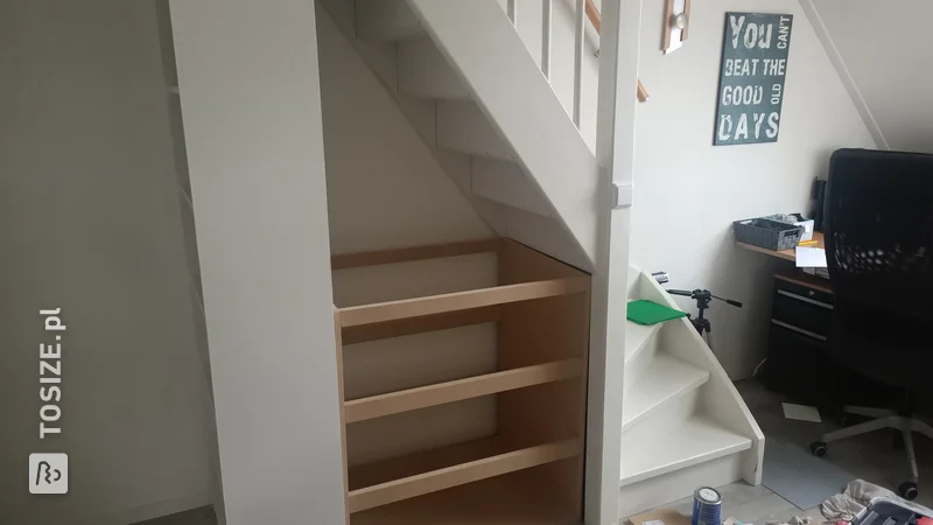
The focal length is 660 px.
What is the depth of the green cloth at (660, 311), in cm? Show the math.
Endpoints: (626, 310), (687, 316)
Actual span: about 23.9 cm
Apparent span = sqrt((687 - 626)^2 + (316 - 310)^2) = 61 px
Depth = focal length * actual span / apparent span = 660 * 23.9 / 61 = 258.6 cm
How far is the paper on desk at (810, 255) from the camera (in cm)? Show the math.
Endpoints: (794, 257), (826, 257)
Actual span: about 13.2 cm
Apparent span = 826 - 794 = 32 px
Depth = focal length * actual span / apparent span = 660 * 13.2 / 32 = 272.2 cm
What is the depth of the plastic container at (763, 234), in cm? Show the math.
Endpoints: (732, 225), (800, 240)
Actual span: about 31.3 cm
Apparent span = sqrt((800 - 732)^2 + (240 - 225)^2) = 70 px
Depth = focal length * actual span / apparent span = 660 * 31.3 / 70 = 295.1 cm
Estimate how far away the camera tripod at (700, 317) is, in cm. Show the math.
Endpoints: (666, 289), (713, 349)
Actual span: about 32.9 cm
Apparent span = sqrt((713 - 666)^2 + (349 - 289)^2) = 76 px
Depth = focal length * actual span / apparent span = 660 * 32.9 / 76 = 285.7 cm
